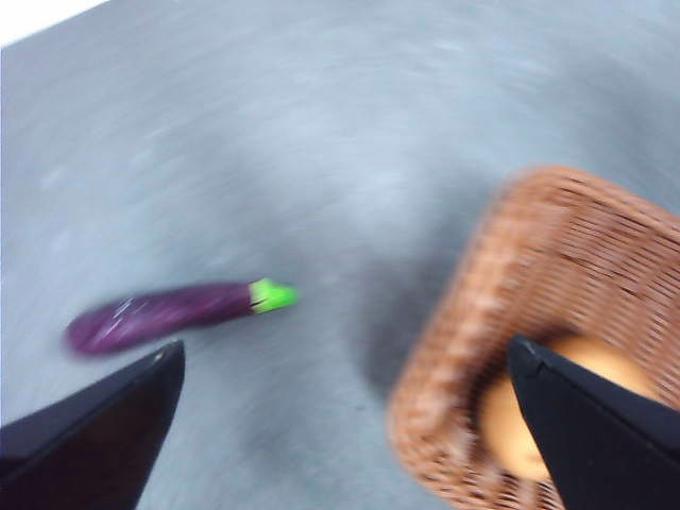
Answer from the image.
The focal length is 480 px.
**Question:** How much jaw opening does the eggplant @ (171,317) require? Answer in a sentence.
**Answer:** I'd put it at 3.2 cm.

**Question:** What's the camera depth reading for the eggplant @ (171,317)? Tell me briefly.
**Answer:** 36.5 cm.

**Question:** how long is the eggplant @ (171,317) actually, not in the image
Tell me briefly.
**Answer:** Roughly 16.0 cm at its longest.

